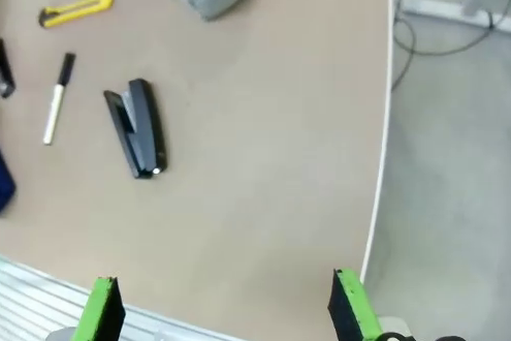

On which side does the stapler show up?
left
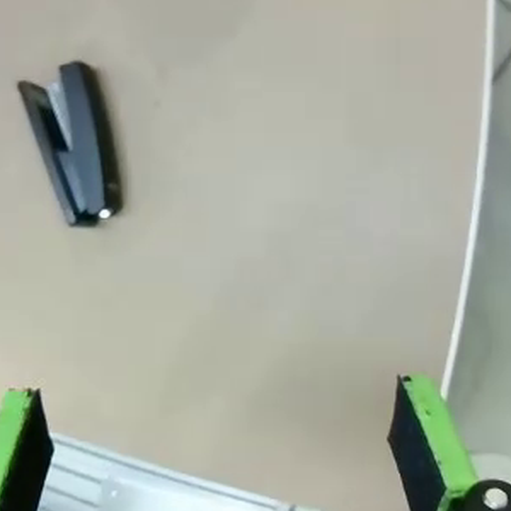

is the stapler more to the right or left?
left
